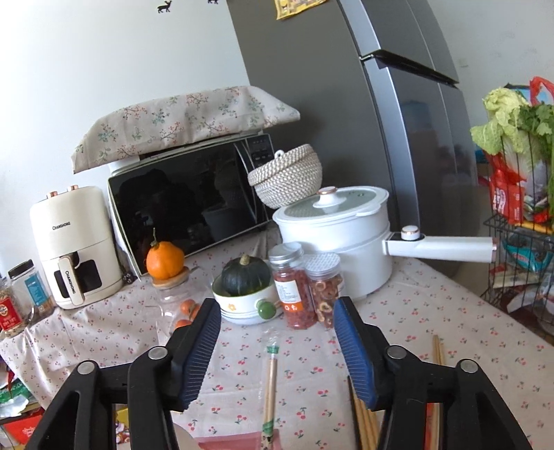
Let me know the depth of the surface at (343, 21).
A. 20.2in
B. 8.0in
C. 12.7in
A
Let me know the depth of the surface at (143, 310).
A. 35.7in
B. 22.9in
B
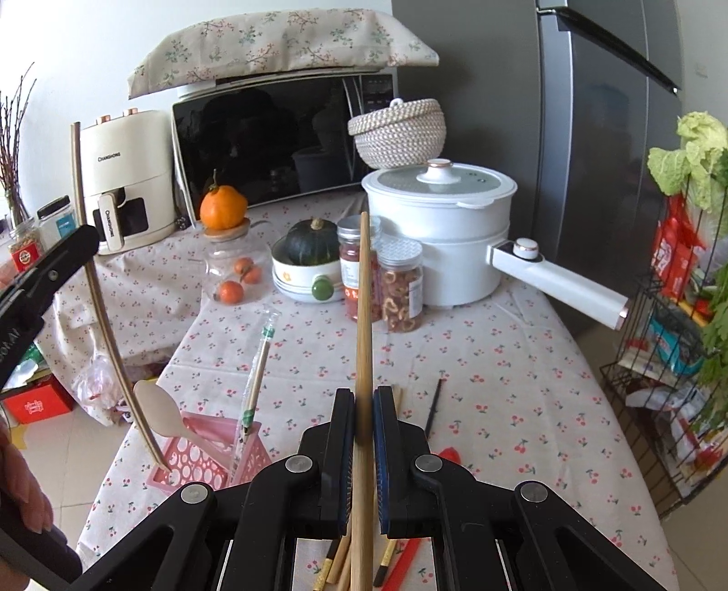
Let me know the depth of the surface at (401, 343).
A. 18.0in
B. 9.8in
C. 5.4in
A
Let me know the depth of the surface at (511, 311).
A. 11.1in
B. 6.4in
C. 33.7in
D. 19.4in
D
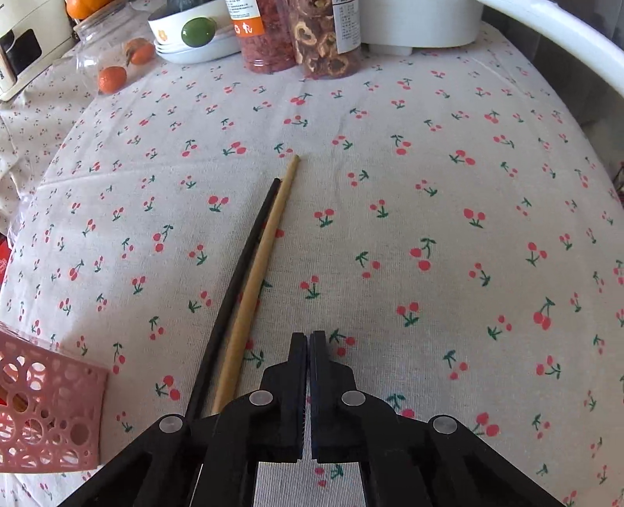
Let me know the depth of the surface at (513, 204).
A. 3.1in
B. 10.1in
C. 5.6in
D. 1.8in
C
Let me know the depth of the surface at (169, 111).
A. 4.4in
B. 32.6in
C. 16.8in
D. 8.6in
D
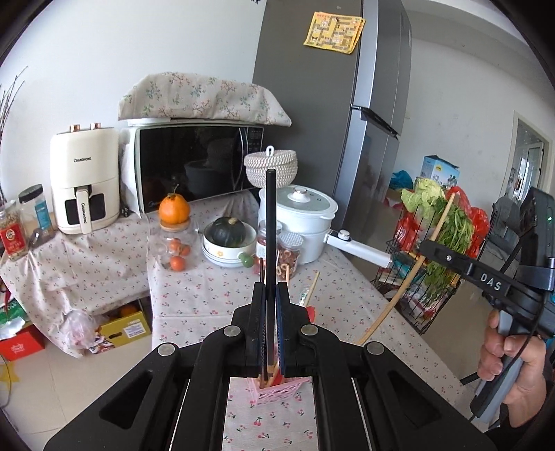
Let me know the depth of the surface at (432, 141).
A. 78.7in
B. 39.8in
A
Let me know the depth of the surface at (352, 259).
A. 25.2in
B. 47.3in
B
